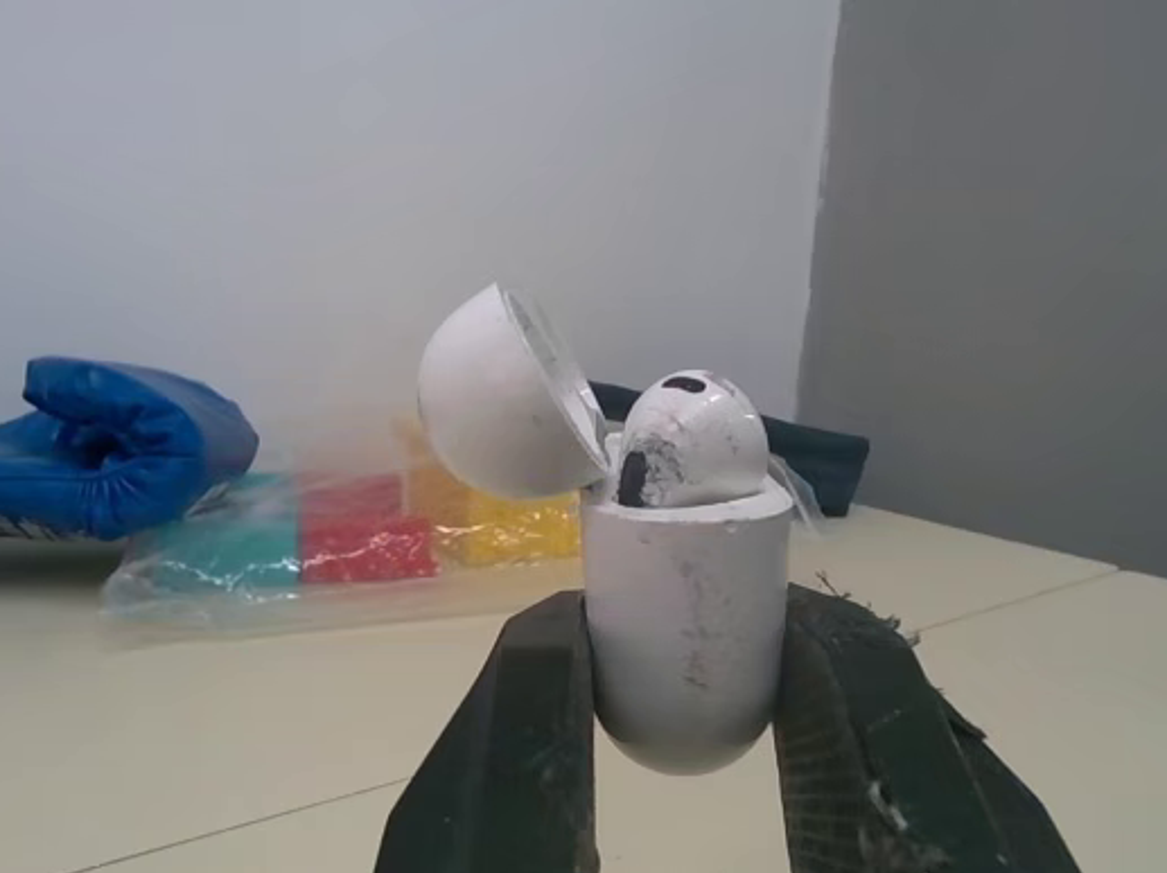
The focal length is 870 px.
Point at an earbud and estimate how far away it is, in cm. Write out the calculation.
Location: (691, 445)
Opposite edges: (624, 438), (766, 438)
Apparent size = 766 − 624 = 142 px
Real size ≈ 1.4 cm
Depth = focal length × real size ÷ apparent size = 870 × 1.4 ÷ 142 = 8.6 cm
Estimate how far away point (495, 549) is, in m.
0.484
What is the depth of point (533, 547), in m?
0.492
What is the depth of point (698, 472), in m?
0.080
